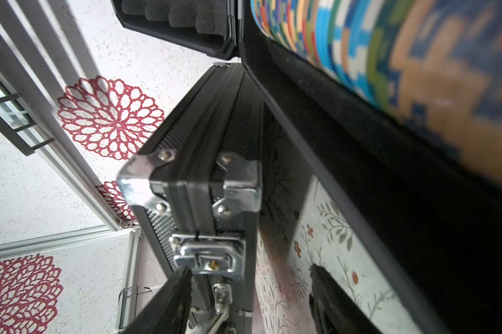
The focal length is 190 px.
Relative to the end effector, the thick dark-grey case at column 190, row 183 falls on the left.
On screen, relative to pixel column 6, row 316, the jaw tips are higher.
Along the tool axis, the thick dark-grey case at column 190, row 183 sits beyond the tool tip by 1 centimeter.
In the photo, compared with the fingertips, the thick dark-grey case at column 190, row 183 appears higher.
